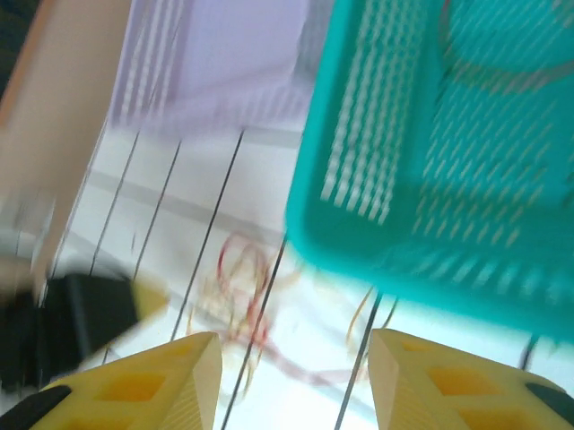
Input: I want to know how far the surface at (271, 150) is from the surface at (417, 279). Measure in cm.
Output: Approximately 23.6 centimetres.
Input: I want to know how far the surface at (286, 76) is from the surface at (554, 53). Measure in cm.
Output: Approximately 18.8 centimetres.
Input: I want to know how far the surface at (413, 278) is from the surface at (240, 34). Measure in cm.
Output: Approximately 38.1 centimetres.
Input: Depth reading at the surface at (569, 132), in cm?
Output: Maybe 22.9 centimetres.
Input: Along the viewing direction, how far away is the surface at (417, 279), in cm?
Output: The depth is 16.5 centimetres.
